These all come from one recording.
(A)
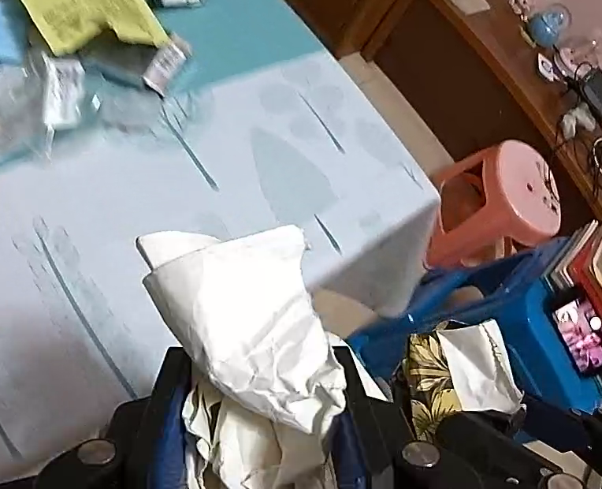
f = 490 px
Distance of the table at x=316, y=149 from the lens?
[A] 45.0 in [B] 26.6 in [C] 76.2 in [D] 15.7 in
D
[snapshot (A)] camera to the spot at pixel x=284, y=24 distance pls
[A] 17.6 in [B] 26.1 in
A
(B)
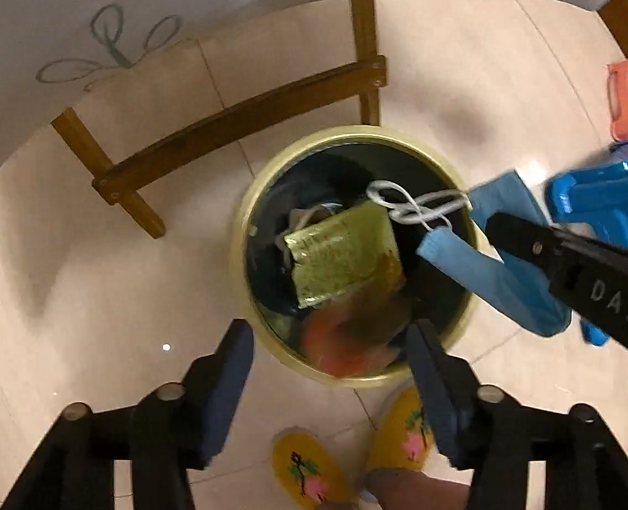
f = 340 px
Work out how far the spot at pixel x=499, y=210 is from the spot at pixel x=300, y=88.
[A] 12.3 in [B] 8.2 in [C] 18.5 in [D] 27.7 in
A
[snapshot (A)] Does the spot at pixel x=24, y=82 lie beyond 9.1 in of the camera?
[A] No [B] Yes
B
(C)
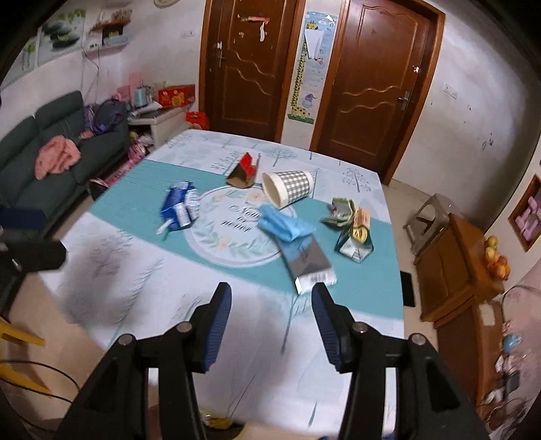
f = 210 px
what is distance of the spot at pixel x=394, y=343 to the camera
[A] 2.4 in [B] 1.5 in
A
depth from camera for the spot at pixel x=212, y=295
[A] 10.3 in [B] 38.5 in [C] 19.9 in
A
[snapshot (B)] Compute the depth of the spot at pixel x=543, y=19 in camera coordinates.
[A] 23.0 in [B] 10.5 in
A
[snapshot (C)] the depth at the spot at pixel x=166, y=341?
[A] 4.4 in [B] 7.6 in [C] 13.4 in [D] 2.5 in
D
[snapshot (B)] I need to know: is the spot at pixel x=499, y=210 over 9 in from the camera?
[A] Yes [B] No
B
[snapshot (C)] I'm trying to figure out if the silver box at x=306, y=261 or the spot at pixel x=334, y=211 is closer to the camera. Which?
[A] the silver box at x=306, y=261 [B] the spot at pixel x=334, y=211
A
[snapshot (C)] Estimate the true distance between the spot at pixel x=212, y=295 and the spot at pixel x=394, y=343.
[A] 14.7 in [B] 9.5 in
B
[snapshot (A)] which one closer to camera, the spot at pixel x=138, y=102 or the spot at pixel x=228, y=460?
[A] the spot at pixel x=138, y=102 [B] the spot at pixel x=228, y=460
B
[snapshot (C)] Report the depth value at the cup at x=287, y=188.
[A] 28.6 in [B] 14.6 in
B
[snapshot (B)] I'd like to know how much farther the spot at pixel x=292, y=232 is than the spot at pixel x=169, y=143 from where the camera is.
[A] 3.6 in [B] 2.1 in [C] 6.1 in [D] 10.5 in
A
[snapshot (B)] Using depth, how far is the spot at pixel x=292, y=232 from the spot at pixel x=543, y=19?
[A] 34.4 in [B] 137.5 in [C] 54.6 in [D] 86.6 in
A
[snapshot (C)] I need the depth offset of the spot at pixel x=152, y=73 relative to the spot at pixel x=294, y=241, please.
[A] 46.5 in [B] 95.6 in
A
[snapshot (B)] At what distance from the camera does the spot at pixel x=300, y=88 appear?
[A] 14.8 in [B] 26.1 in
A
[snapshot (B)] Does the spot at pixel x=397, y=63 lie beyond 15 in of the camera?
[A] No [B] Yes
B
